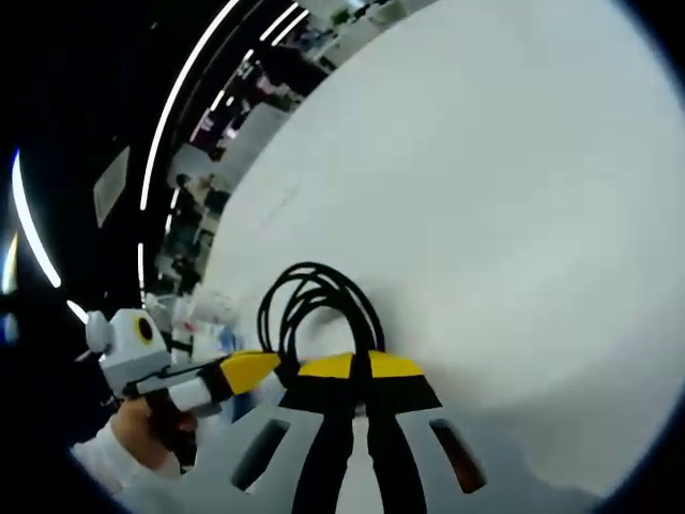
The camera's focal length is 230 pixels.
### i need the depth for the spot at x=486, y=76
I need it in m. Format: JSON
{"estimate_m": 0.146}

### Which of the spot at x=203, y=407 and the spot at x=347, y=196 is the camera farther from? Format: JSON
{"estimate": "spot at x=347, y=196"}

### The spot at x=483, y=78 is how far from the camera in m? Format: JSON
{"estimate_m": 0.149}

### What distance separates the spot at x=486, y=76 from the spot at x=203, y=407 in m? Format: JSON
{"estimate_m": 0.379}

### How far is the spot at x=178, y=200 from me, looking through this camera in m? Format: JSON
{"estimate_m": 3.662}

